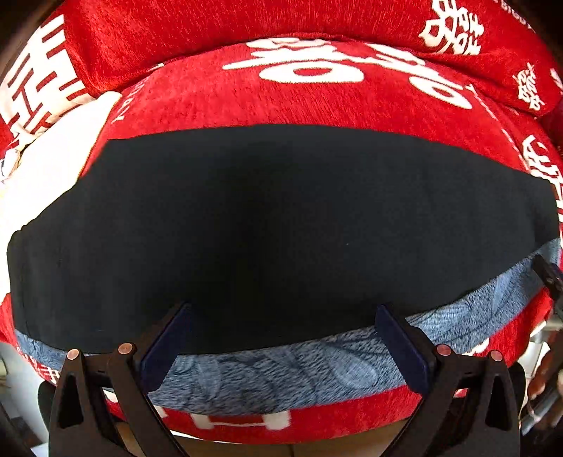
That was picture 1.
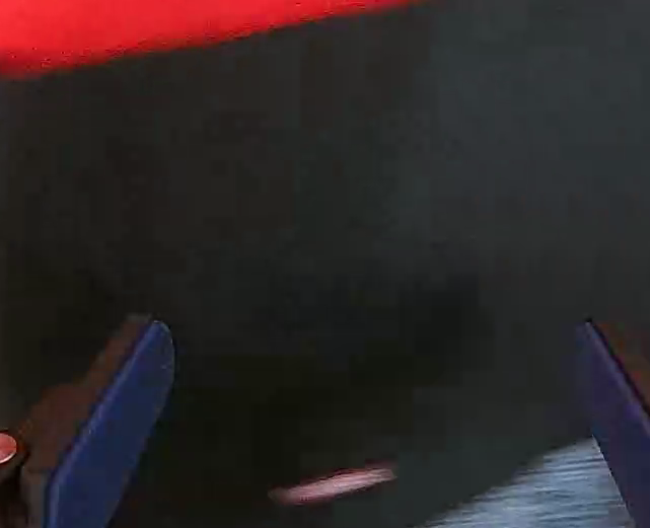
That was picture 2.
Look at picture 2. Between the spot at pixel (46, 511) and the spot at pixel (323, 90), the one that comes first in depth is the spot at pixel (46, 511).
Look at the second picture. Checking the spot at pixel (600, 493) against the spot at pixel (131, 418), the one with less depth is the spot at pixel (131, 418).
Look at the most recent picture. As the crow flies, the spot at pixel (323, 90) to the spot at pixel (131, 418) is 11 cm.
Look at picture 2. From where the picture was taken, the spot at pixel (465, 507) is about 16 cm away.
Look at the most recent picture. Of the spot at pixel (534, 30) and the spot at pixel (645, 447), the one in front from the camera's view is the spot at pixel (645, 447).
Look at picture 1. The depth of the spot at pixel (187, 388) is 10 cm.
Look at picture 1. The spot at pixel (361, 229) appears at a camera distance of 12 cm.
